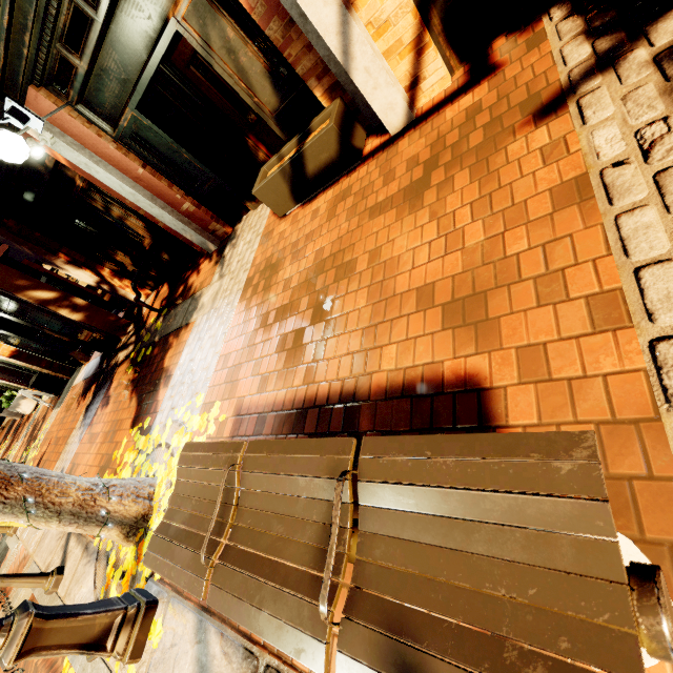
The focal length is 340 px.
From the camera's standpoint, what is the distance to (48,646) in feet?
7.41

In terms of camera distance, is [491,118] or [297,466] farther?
[491,118]

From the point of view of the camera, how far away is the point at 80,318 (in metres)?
8.09

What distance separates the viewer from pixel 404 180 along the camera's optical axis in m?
3.06

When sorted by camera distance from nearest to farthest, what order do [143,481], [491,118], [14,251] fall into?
[491,118] < [143,481] < [14,251]

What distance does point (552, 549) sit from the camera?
83cm

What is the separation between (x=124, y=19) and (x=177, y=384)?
429cm

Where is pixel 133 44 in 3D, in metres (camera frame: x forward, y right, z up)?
(3.98, -2.40, 3.45)

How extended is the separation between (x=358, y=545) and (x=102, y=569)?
3955 millimetres

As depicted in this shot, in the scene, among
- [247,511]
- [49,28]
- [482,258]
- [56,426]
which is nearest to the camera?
[247,511]

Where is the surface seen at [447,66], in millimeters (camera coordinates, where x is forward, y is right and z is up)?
(3260, 1075, 2613)

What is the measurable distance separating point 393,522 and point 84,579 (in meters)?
4.60

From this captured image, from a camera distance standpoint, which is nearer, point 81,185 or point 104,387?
point 81,185

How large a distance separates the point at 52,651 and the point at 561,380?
11.7 feet

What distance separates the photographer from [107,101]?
15.2ft

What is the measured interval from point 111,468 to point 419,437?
5455 mm

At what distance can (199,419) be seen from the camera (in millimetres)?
3639

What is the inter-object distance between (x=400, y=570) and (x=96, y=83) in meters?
6.27

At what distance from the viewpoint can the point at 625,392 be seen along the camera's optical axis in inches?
51.9

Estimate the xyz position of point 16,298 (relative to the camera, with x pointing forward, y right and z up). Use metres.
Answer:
(7.62, -7.25, 0.87)

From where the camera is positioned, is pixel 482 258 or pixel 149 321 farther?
pixel 149 321

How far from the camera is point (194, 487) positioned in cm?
209

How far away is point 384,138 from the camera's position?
371 centimetres
